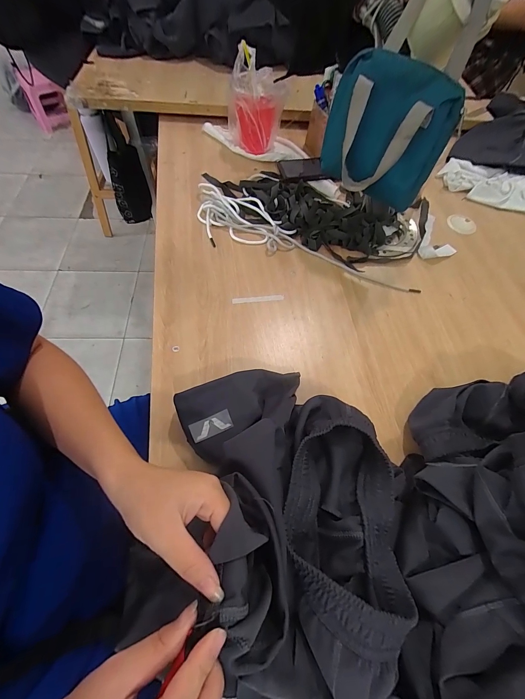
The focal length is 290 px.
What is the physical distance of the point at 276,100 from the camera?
2.264 ft

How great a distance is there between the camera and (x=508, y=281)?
2.030 ft

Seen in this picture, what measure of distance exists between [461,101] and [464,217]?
372 mm

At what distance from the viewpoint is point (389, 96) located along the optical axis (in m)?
0.433

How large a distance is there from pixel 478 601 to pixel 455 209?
774mm

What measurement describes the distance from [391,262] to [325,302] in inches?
7.67

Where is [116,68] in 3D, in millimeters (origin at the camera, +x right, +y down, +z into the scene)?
(-433, -836, 874)

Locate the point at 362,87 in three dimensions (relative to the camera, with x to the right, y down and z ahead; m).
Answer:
(0.148, -0.388, 0.435)

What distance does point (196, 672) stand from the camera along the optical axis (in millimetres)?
181

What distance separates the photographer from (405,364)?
1.679 ft

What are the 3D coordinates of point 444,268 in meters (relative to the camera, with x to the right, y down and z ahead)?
(0.387, -0.173, 0.626)

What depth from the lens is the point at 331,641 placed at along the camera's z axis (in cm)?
24.8

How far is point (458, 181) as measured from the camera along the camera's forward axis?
76.1cm

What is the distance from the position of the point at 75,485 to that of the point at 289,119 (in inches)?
38.37

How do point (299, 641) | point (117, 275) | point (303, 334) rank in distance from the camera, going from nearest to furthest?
point (299, 641) < point (303, 334) < point (117, 275)

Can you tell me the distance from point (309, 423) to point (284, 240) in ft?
1.348

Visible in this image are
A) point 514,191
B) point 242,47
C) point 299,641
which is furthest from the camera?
point 514,191

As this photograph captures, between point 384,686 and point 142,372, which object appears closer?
point 384,686

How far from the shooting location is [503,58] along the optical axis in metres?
1.071

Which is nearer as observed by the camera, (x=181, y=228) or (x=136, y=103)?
(x=181, y=228)

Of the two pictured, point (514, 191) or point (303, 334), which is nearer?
point (303, 334)

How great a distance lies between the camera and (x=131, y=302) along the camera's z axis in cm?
147.1

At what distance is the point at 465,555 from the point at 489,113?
1200 mm
